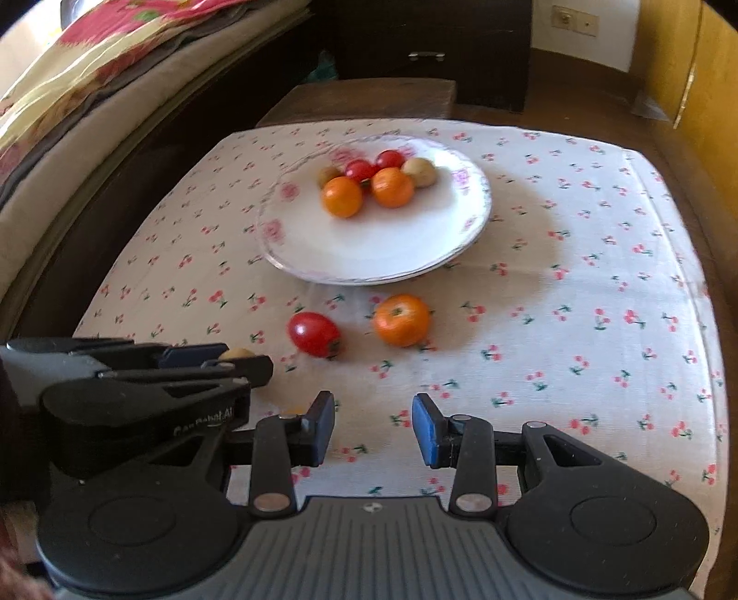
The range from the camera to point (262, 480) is 0.064m.
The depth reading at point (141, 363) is 0.159m.
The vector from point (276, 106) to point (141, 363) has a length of 0.475m.
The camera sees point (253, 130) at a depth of 0.425m.
